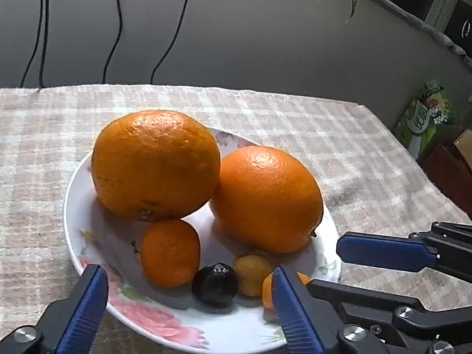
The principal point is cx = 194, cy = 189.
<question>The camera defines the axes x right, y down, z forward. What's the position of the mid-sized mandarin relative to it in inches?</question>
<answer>(-0.4, 1.4, 6.5)</answer>
